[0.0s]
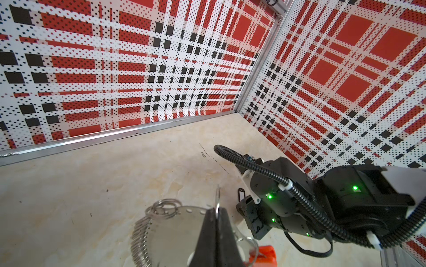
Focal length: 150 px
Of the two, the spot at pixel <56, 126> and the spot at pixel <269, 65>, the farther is the spot at pixel <269, 65>.
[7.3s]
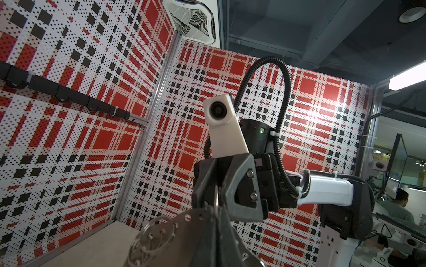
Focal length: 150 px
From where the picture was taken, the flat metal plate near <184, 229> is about 0.091m away.
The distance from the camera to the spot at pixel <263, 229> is 0.692m.
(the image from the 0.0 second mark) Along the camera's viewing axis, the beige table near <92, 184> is 0.318m out.
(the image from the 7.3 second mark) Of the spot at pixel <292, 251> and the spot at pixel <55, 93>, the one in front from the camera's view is the spot at pixel <55, 93>.
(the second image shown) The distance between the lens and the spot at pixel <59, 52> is 0.369m.
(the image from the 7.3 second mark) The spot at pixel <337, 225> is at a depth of 0.365m.
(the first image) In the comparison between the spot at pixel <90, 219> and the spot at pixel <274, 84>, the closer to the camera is the spot at pixel <90, 219>.
